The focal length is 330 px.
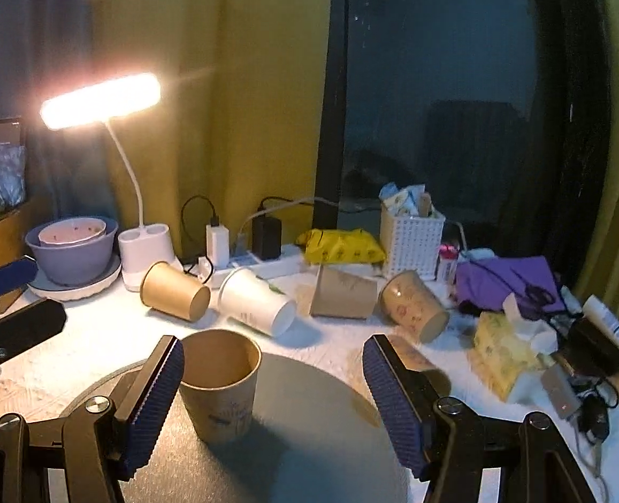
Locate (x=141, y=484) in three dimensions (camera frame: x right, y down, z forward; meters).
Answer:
(-0.124, 0.182, 0.183)

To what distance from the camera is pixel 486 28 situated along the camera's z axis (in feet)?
2.28

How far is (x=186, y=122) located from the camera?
0.46 m

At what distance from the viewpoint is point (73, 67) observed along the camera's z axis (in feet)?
1.19

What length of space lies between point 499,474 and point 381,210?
475 mm

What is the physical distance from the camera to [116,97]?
0.30m

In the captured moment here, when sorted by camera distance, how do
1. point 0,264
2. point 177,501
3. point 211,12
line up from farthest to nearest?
point 211,12 > point 0,264 > point 177,501

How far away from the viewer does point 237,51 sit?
0.42 metres

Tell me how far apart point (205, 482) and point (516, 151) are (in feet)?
3.85

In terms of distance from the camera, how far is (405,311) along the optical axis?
394 millimetres

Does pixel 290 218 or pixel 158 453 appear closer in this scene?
pixel 158 453

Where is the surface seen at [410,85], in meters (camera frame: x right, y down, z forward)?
(0.242, -0.379, 0.668)

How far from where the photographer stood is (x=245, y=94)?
1.482 ft

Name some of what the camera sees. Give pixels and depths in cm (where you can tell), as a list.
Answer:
- lit desk lamp [100, 103]: 29.9 cm
- power strip [246, 260]
- white basket [411, 238]: 52.7 cm

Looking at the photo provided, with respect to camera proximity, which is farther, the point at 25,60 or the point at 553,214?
the point at 553,214

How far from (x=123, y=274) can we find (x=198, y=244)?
139 millimetres

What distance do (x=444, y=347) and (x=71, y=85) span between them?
2.214ft

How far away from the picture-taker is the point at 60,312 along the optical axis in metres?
0.12
